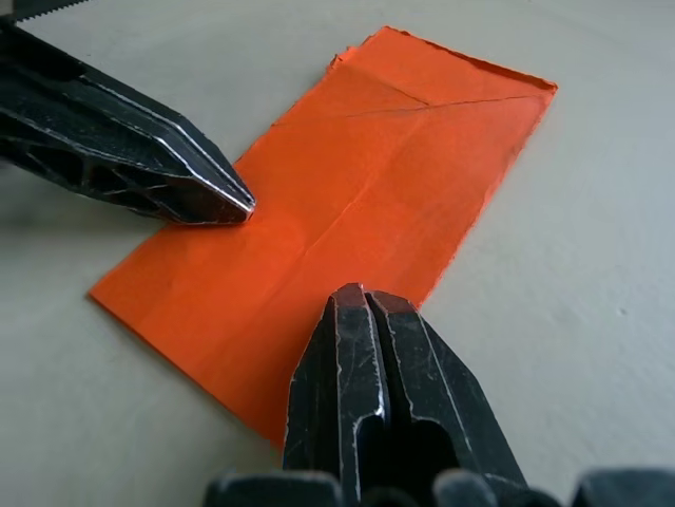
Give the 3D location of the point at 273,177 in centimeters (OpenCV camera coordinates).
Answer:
(-2.0, -2.3, 13.2)

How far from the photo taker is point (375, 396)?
0.061m

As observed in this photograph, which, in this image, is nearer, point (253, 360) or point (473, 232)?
point (253, 360)

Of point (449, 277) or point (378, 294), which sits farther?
point (449, 277)

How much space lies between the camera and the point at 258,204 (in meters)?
0.127

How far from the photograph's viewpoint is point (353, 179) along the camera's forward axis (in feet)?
0.429

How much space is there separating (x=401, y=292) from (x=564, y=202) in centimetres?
6.4

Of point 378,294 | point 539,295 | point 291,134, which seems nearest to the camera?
point 378,294

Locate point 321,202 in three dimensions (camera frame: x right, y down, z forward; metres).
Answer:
(-0.005, -0.015, 0.127)

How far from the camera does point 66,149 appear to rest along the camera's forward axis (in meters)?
0.098

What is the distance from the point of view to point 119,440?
0.091m

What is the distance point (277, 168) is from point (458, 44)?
3.88 inches

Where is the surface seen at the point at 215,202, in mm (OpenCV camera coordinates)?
(-33, -13, 111)

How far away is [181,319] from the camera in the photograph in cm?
10.4

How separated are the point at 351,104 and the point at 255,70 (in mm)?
45

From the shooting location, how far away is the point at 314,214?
12.4 centimetres

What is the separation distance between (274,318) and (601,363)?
8.3cm

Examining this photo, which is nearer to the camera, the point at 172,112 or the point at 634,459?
the point at 634,459

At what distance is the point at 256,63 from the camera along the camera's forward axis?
0.166 m

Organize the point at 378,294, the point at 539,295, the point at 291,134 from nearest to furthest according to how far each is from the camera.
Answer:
1. the point at 378,294
2. the point at 539,295
3. the point at 291,134

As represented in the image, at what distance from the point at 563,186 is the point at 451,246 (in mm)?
47

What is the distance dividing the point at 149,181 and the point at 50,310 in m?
0.044

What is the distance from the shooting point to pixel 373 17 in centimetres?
18.2
